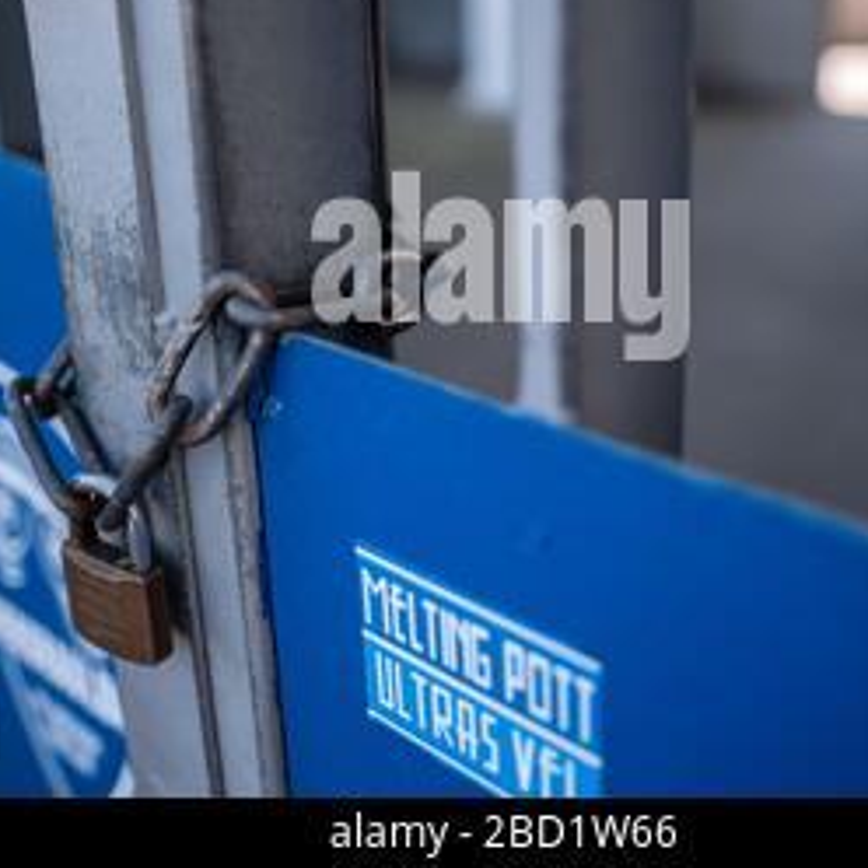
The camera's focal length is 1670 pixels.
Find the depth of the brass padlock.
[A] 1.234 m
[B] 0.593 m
B

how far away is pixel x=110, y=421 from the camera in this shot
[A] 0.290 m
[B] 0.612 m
B

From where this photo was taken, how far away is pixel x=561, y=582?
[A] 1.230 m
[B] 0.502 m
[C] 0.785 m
B

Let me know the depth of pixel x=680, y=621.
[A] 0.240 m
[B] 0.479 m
B

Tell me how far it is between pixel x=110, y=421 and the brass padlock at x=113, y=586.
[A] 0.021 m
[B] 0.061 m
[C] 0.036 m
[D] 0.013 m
B

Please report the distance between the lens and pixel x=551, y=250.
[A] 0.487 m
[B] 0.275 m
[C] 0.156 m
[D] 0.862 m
D

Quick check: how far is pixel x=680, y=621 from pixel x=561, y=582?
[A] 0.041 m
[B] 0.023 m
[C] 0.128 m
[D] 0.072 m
A

